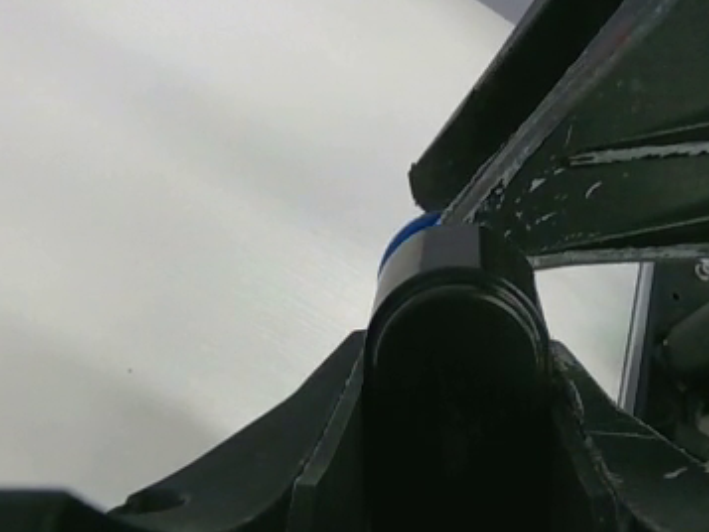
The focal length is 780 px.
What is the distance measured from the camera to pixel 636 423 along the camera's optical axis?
96 millimetres

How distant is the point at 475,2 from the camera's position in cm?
63.8

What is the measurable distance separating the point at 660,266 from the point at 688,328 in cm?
7.6

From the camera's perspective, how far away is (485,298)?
0.105 meters

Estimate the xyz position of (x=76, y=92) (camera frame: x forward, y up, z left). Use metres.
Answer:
(0.442, 0.095, 0.150)

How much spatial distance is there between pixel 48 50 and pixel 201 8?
0.344 feet

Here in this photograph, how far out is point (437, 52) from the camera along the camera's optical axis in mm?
583

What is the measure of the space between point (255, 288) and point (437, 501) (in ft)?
1.029

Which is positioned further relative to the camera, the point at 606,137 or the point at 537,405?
the point at 606,137

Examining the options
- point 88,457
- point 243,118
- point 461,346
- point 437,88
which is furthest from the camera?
point 437,88

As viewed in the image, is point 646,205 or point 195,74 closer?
point 646,205

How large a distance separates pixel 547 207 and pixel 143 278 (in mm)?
279

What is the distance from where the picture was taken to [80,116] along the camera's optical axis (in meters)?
0.434

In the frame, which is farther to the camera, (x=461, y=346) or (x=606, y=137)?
(x=606, y=137)

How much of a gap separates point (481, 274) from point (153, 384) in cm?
29.6

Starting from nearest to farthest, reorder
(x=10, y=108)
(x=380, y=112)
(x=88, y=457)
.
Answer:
(x=88, y=457) < (x=10, y=108) < (x=380, y=112)

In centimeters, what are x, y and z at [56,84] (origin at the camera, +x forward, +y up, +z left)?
(43.9, 9.8, 15.9)

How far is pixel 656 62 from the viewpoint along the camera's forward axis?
151 millimetres

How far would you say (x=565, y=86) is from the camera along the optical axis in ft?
0.511

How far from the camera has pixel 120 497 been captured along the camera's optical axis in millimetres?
346

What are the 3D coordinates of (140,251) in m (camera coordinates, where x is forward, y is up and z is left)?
(0.408, 0.008, 0.107)

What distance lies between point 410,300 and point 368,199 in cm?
37.8

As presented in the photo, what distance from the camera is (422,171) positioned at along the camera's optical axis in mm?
214
